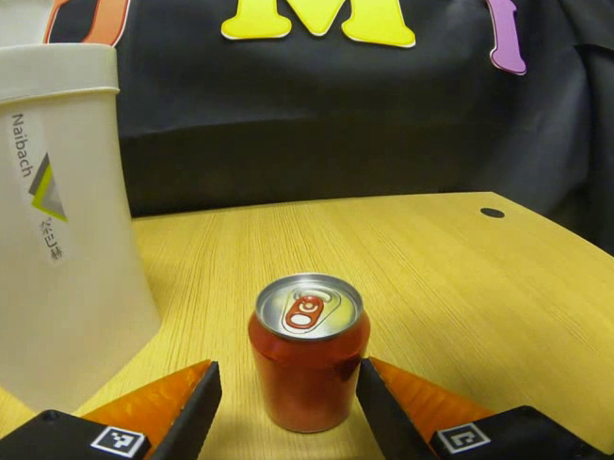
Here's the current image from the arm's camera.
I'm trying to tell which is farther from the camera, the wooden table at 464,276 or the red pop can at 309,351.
wooden table

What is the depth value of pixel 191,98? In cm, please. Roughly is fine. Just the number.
41

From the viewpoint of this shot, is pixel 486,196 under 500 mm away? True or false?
False.

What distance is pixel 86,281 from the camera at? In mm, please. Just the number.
162

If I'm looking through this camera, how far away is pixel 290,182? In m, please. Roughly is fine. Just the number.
0.55

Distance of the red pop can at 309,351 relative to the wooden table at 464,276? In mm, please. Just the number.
284

